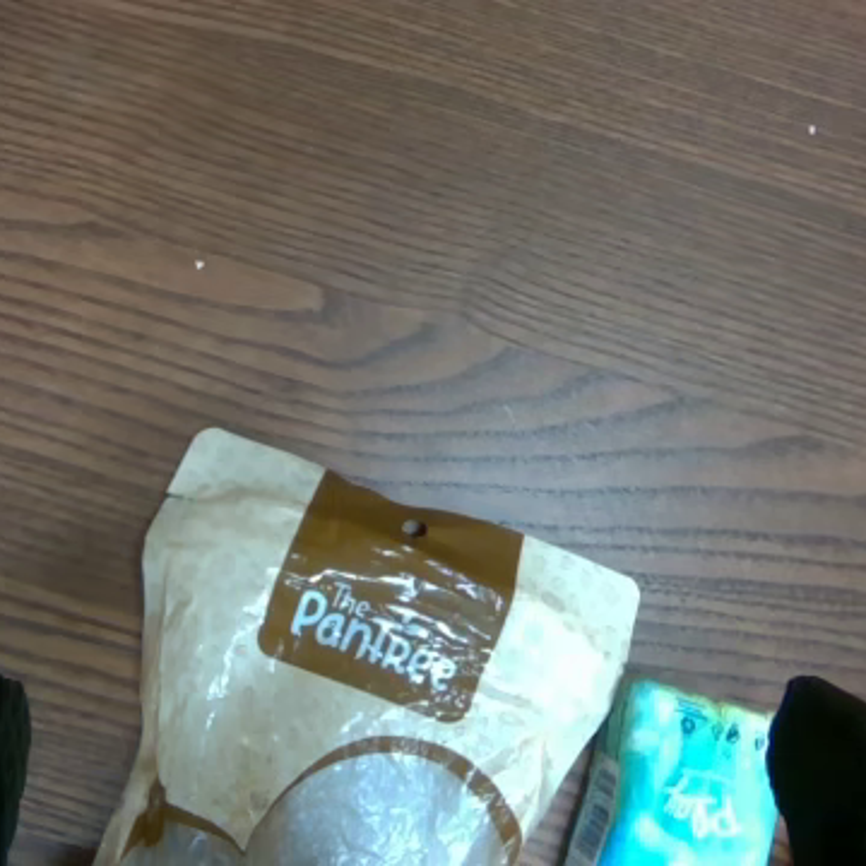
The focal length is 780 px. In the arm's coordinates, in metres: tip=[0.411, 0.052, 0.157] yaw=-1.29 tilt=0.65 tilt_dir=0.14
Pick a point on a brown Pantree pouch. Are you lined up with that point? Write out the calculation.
Brown Pantree pouch: pixel (366, 650)
Going straight down, the gripper lands at: (340, 634)
Gap right in the image ≈ 0.008 m
Gap up in the image ≈ -0.004 m
Image right, in the arm's axes = (cos(yaw), sin(yaw)) = (cos(-1.29), sin(-1.29)) = (0.277, -0.961)
Image up, in the arm's axes = (-sin(yaw), cos(yaw)) = (0.961, 0.277)
Move = gap right * image right + gap up * image up = 0.008 * (0.277, -0.961) + (-0.004) * (0.961, 0.277) = (-0.002, -0.009) m
New position = tip + move = (0.411, 0.052) + (-0.002, -0.009) = (0.409, 0.043) m
Distance to move = sqrt((-0.002)^2 + (-0.009)^2) = 0.009 m
Lined up (within 0.02 m)? 0.009 < 0.02, so yes
